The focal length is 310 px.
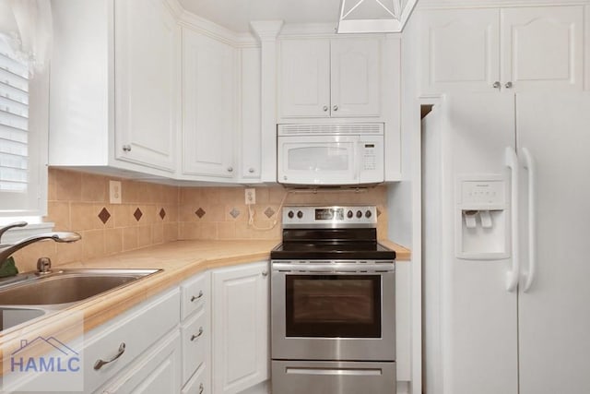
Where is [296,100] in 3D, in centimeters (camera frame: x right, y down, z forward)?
(1, -65, 206)

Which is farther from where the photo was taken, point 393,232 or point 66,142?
point 393,232

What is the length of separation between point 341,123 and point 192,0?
1.14 m

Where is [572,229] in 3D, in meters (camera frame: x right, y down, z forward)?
(1.30, 0.15, 1.45)

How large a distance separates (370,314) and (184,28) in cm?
203

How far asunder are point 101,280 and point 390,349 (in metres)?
1.52

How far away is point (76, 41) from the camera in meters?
1.24

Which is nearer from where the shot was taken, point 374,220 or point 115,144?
point 115,144

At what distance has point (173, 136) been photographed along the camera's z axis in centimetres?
177

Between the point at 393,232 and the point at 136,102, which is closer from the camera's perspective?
the point at 136,102

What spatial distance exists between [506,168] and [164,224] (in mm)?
2163

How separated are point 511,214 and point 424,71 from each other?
0.89 m

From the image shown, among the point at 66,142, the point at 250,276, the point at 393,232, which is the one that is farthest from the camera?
the point at 393,232

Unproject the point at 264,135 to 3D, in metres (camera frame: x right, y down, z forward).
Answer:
(-0.21, -0.41, 2.07)

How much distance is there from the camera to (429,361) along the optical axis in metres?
1.74

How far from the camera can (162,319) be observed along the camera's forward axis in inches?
44.2

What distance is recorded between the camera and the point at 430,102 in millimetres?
1744

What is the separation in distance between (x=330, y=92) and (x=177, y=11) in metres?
1.04

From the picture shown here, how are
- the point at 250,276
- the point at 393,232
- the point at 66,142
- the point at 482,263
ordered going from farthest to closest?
1. the point at 393,232
2. the point at 250,276
3. the point at 482,263
4. the point at 66,142

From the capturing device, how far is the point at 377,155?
203 centimetres

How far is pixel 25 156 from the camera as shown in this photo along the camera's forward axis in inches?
47.0

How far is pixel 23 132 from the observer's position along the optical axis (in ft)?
3.88

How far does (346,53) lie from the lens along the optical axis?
2053 mm
